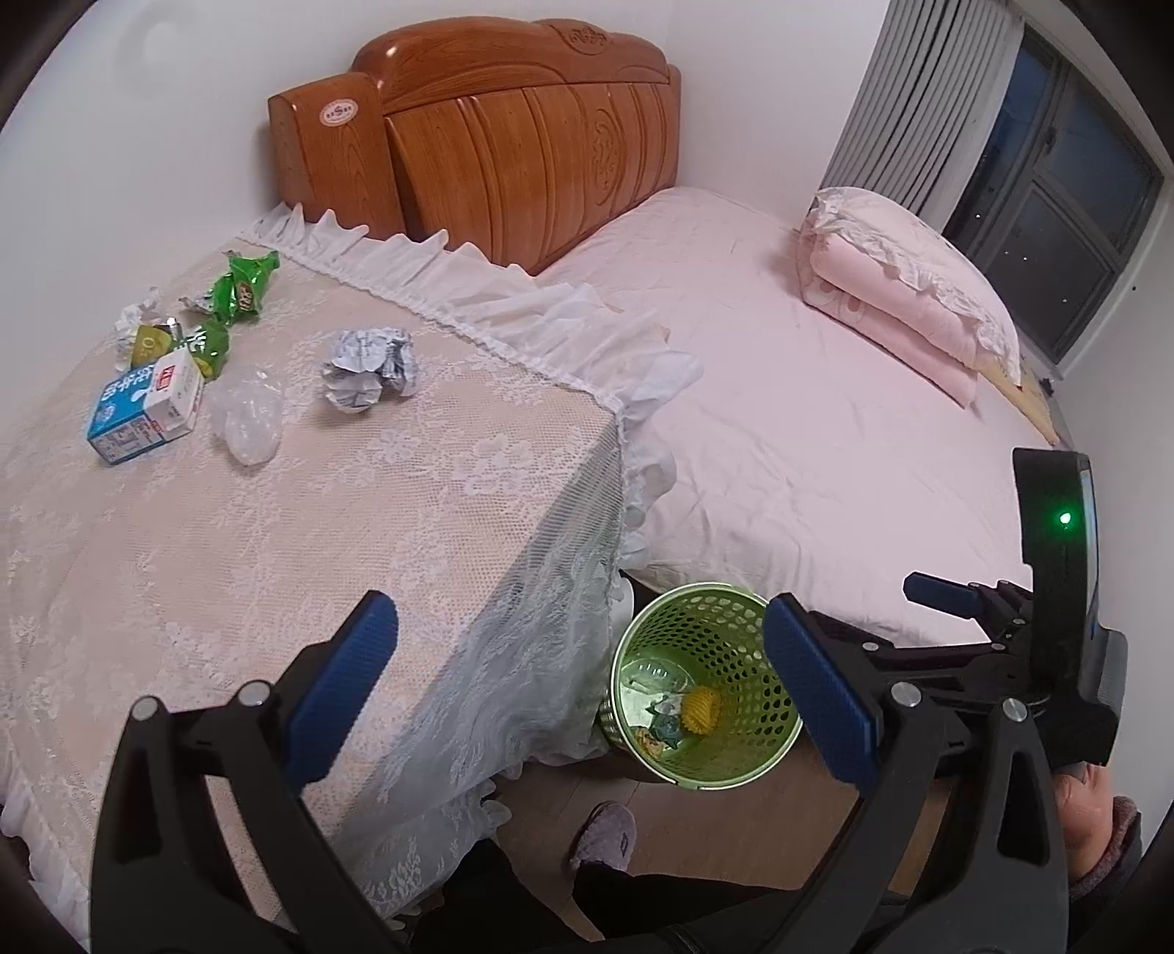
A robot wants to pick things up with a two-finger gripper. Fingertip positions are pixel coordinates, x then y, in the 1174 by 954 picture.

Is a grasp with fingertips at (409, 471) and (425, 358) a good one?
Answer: No

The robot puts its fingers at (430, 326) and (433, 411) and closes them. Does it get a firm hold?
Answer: No

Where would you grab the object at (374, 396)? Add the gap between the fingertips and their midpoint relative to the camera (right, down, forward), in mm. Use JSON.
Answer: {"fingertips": [[324, 412], [416, 338]], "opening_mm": 82, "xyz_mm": [-133, -68, 264]}

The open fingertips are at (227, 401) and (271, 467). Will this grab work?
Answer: Yes

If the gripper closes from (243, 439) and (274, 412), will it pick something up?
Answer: No

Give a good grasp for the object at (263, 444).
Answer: [[218, 459], [300, 394]]

